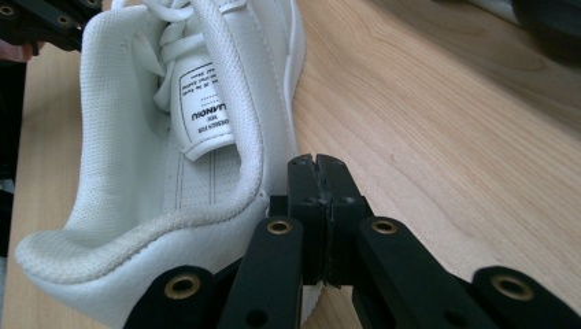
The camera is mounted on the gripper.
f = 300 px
Point [373, 80] appears at a camera distance of nineteen centimetres.
The camera is separated from point [315, 296] by thirteen centimetres.
The distance between the lens and point [237, 206] is nine centimetres.
The camera sees point [300, 93] at a depth of twenty centimetres.
In camera coordinates, point [292, 213] has a depth of eight centimetres.
Point [354, 77] is at a depth of twenty centimetres.
Seen from the camera, point [36, 184] lies at a depth of twenty-four centimetres.
